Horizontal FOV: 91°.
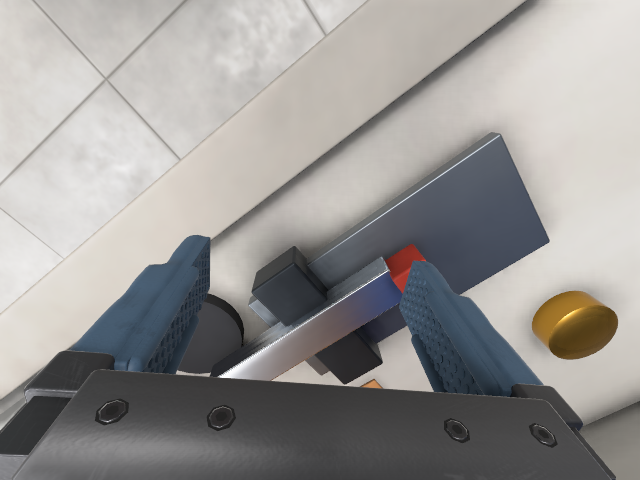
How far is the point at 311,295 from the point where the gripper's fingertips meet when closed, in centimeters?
8.0

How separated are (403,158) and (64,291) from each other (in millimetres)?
258

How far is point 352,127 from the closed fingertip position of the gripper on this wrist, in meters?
0.094

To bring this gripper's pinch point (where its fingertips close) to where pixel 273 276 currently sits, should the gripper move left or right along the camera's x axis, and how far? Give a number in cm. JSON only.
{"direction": "left", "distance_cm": 2.8}

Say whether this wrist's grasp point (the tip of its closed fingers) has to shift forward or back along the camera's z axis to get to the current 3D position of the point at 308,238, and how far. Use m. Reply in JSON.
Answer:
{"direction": "forward", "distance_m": 0.096}

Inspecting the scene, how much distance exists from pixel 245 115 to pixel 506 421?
0.590 ft

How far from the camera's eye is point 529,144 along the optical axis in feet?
0.747

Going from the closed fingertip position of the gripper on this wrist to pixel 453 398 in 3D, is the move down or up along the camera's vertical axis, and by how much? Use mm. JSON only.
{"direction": "down", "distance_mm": 17}

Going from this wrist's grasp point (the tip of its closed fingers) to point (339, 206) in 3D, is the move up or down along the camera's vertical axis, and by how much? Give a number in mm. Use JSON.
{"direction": "up", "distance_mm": 42}

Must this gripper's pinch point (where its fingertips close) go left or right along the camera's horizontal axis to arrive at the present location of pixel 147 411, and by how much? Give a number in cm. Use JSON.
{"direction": "left", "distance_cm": 2.5}

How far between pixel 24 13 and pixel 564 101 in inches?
50.77

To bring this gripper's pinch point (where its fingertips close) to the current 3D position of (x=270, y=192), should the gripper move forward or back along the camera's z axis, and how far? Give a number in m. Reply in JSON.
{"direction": "forward", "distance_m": 0.049}

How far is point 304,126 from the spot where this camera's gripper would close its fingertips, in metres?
0.090

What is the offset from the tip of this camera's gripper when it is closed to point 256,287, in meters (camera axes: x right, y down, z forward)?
(-0.041, 0.017, 0.073)

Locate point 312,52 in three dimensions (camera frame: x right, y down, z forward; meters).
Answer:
(-0.004, -0.102, 0.171)

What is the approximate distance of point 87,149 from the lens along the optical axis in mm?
1019

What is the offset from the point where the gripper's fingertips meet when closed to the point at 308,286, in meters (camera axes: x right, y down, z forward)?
(-0.004, 0.017, 0.073)

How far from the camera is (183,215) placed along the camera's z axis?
20.4cm

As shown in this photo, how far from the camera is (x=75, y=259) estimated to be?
213mm

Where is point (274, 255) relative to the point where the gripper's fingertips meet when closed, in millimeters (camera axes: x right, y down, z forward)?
(-32, -4, 100)
